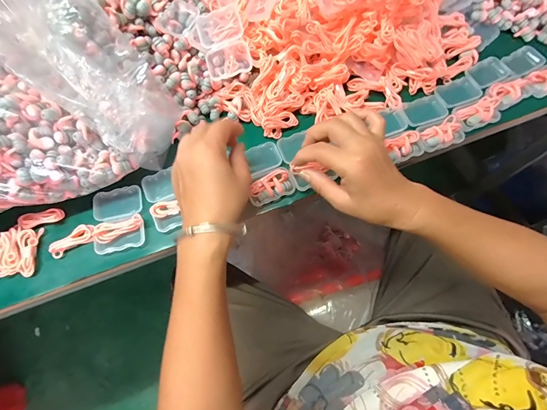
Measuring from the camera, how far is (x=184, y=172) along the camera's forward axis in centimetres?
28.2

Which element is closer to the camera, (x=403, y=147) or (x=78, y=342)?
(x=403, y=147)

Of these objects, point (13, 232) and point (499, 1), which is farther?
point (499, 1)

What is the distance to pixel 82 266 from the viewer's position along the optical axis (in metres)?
0.348

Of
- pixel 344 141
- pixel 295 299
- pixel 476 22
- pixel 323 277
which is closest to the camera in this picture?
pixel 344 141

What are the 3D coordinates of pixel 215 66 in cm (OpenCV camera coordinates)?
(-7.5, -18.0, 40.3)

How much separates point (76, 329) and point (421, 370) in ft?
3.573

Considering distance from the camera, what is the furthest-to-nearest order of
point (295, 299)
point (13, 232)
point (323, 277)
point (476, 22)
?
point (323, 277) > point (295, 299) > point (476, 22) > point (13, 232)

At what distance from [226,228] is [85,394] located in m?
1.004

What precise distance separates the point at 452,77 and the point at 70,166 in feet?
1.613

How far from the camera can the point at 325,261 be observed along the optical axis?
2.977 feet

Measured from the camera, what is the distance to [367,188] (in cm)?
28.7

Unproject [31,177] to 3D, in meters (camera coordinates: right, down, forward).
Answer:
(-0.239, -0.028, 0.307)

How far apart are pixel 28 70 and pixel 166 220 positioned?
0.219 m

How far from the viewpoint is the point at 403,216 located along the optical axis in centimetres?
29.9

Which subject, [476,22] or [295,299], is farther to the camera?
[295,299]

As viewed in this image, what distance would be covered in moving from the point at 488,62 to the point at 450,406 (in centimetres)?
43.9

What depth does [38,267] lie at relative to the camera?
13.66 inches

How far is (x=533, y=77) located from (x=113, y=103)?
1.701 feet

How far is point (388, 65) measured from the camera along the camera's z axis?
16.80 inches

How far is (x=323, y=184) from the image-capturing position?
31.8 cm

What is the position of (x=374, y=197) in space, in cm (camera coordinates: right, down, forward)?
(9.5, -0.7, 29.1)

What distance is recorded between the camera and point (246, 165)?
1.021ft
